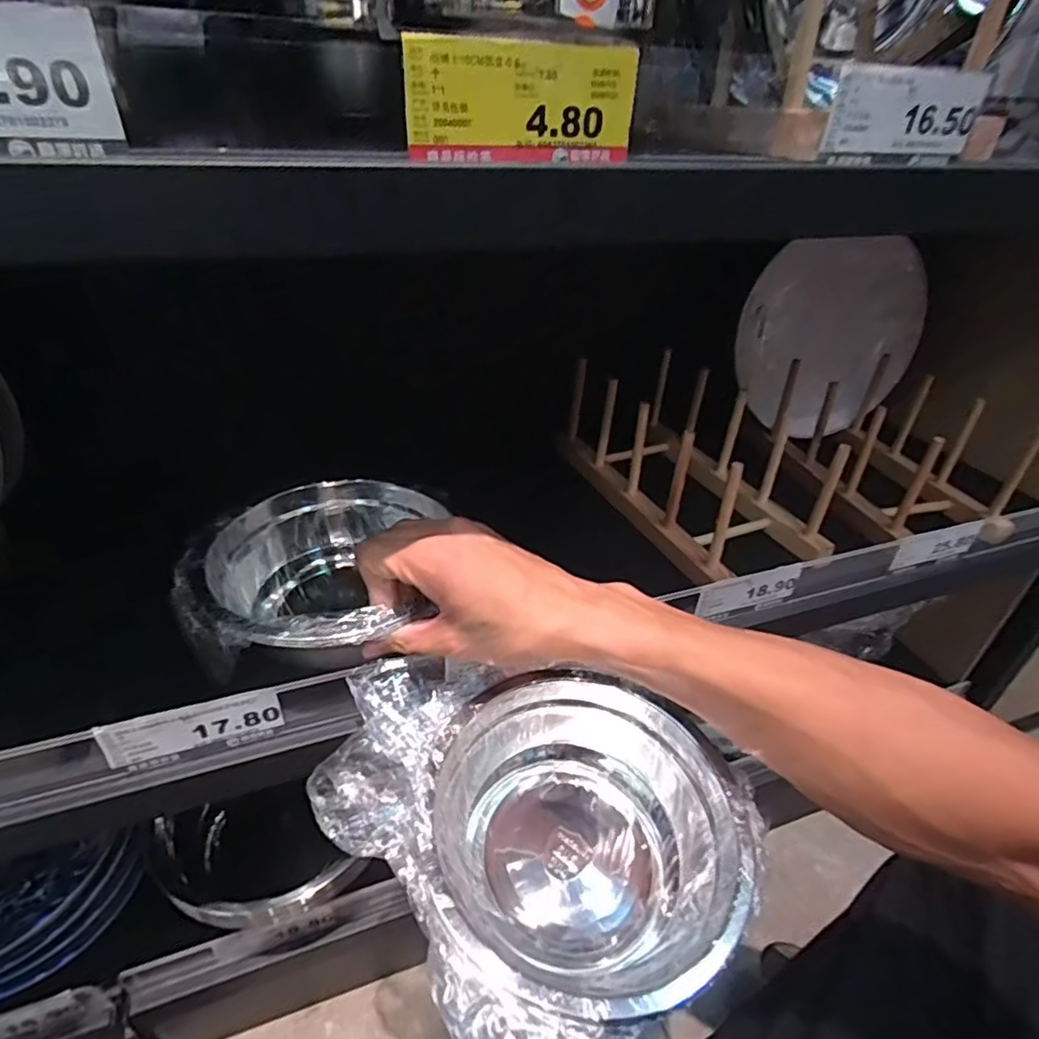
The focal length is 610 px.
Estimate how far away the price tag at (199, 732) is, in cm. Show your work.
Endpoints: (101, 753), (281, 708)
Physical span ≈ 10.6 cm
Span in the image = √((281 - 101)² + (753 - 708)²) = 186 px
Depth = focal length · physical span / span in the image = 610 · 10.6 / 186 = 34.8 cm
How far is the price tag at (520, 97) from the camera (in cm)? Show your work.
Endpoints: (403, 93), (635, 102)
Physical span ≈ 8.8 cm
Span in the image = √((635 - 403)² + (102 - 93)²) = 232 px
Depth = focal length · physical span / span in the image = 610 · 8.8 / 232 = 23.1 cm
